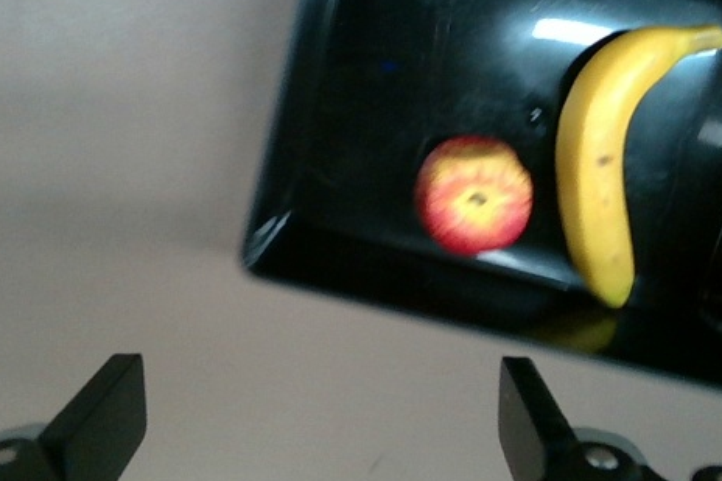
In the wrist cam view, is the apple up or down from where the gripper points, and by how much?
a. 0.032 metres down b. 0.032 metres up
Answer:
b
Give the horizontal offset in the image from the fingertips to the apple.
a. 0.076 metres right b. 0.076 metres left
Answer:
a
How far ahead of the fingertips, in the direction they point, is the apple?
a. 1.031 metres b. 0.191 metres c. 0.587 metres d. 0.335 metres
Answer:
b
